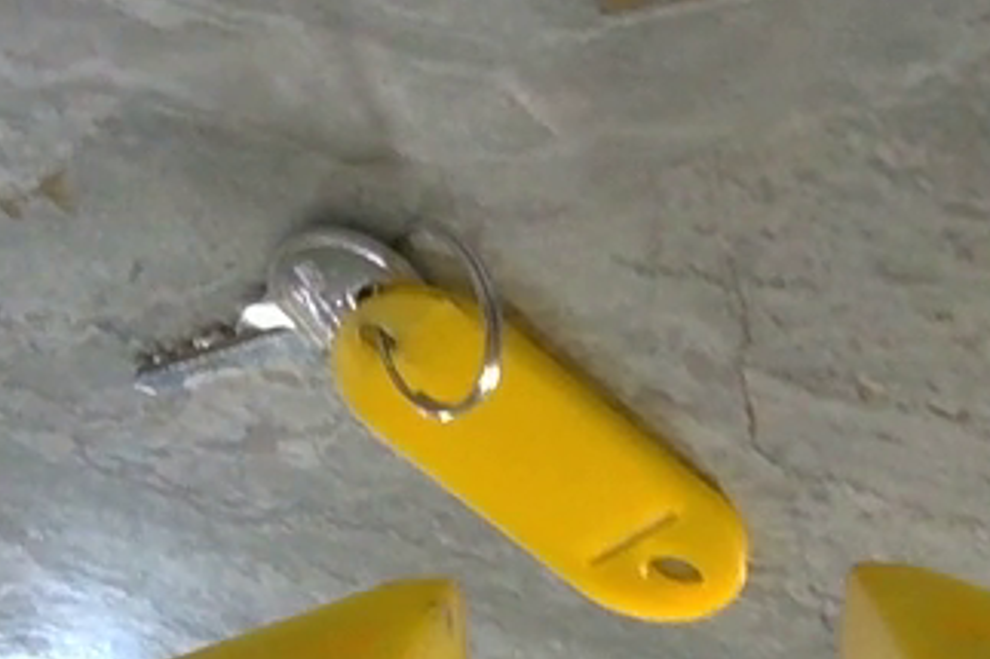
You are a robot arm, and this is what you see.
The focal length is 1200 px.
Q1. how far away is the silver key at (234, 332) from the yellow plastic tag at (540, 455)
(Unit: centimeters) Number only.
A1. 3.6

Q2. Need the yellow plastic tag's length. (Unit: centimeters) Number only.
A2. 4.8

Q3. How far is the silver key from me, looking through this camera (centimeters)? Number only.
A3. 12.6

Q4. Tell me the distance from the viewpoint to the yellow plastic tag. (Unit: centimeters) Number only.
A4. 11.8

